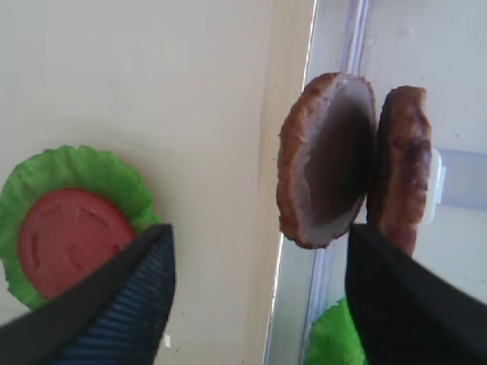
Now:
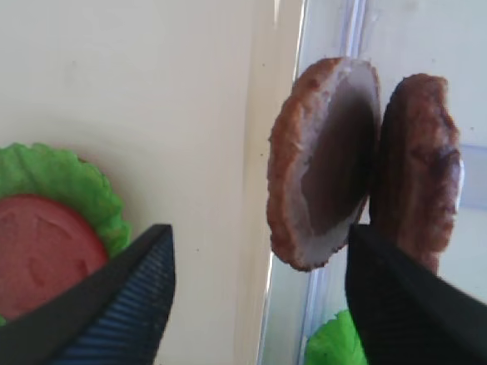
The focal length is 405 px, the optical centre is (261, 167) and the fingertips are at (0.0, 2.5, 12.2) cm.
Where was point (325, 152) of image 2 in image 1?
[325, 146]
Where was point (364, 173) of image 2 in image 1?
[361, 173]
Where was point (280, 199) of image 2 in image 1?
[287, 182]
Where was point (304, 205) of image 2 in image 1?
[306, 189]
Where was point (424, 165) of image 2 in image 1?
[401, 151]
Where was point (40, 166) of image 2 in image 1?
[84, 165]
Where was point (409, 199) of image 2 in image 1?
[391, 180]
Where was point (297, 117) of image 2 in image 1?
[302, 116]
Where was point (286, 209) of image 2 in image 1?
[292, 191]
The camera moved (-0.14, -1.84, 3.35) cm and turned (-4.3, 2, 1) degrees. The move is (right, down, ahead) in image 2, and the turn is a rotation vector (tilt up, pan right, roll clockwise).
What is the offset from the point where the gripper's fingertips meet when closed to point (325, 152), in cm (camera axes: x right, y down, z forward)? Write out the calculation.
Same point in image 1: (325, 146)
Lens distortion: small
Corrected for the turn = (325, 146) rotated by (4.3, -2, -1) degrees = (310, 115)
Parallax in y = 115 - 152 = -37 px
Pixels from centre = 115 - 167 = -52 px
Depth = (focal length * move down - pixels from centre * move ahead) / parallax = (405 * (-1.84) - (-52) * 3.35) / (-37) = (-745.2 - (-174.2)) / (-37) = -571 / (-37) = 15.4 cm
Right of the camera = (x - centre x) * depth / focal length = (325 - 261) * 15.4 / 405 = 2.4 cm
Down from the camera = (y - centre y) * depth / focal length = (152 - 167) * 15.4 / 405 = -0.6 cm
Offset = (right, down, depth) - fingertips = (2.4, -0.6, 15.4) - (0.0, 2.5, 12.2) = (2.4, -3.1, 3.2) cm
Between the fingers? no
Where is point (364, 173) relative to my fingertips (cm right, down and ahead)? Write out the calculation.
Same point in image 1: (361, 173)
Lens distortion: small
Corrected for the turn = (361, 173) rotated by (4.3, -2, -1) degrees = (346, 141)
Parallax in y = 141 - 173 = -32 px
Pixels from centre = 141 - 167 = -26 px
Depth = (focal length * move down - pixels from centre * move ahead) / parallax = (405 * (-1.84) - (-26) * 3.35) / (-32) = (-745.2 - (-87.1)) / (-32) = -658.1 / (-32) = 20.6 cm
Right of the camera = (x - centre x) * depth / focal length = (364 - 261) * 20.6 / 405 = 5.2 cm
Down from the camera = (y - centre y) * depth / focal length = (173 - 167) * 20.6 / 405 = 0.3 cm
Offset = (right, down, depth) - fingertips = (5.2, 0.3, 20.6) - (0.0, 2.5, 12.2) = (5.2, -2.2, 8.4) cm
Between the fingers? no
